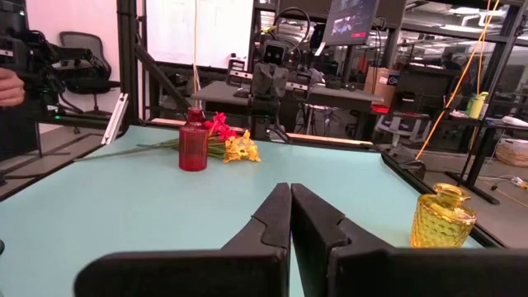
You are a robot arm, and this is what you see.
For alignment with the yellow vase near (444, 219), how should the TCP move sideways and vertically in the tool frame, in inches? Round it.
right: 9, then down: 6
Looking at this photo, what's the depth of the yellow vase near (444, 219), in inches? Round it.
14
State whether the red vase near (193, 131) appears left or right of the gripper.
left
If the hand keeps moving straight where it points, how far until the fingertips are level with the red vase near (193, 131), in inches? Round it.
15
